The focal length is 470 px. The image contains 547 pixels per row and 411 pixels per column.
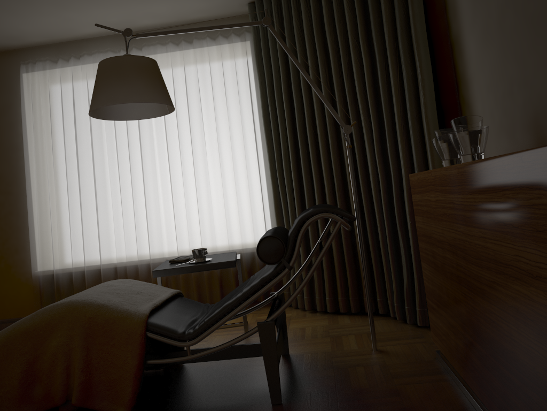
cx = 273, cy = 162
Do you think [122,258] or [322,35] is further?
[122,258]

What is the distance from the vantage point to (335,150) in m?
3.31

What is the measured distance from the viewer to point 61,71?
413 cm

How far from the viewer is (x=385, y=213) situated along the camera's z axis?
9.79ft

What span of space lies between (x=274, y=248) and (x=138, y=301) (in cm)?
74

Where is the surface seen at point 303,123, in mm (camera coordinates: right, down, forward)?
(221, -294, 3514)

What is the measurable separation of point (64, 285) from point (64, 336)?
2109 millimetres

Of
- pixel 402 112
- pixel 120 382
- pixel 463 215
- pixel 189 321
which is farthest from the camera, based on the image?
pixel 402 112

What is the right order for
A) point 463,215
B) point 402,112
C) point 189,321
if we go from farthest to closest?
1. point 402,112
2. point 189,321
3. point 463,215

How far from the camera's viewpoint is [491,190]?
51.0 inches

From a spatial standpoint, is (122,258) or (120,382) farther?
(122,258)

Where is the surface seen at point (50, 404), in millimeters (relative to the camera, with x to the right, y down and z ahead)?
(-973, 1051, 2059)

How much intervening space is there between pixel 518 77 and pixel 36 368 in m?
2.45

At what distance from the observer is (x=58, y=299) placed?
3987 millimetres

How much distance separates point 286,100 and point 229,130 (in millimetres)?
615

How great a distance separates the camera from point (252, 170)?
12.9 feet

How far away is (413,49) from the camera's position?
2.85 m

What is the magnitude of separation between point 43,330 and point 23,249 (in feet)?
7.75

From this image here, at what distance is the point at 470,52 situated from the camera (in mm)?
2518

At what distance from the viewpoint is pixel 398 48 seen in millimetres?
2922

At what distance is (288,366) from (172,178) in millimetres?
2024

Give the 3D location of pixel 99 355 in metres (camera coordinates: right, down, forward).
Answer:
(-0.76, 0.84, 2.06)

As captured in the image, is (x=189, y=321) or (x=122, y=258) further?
(x=122, y=258)
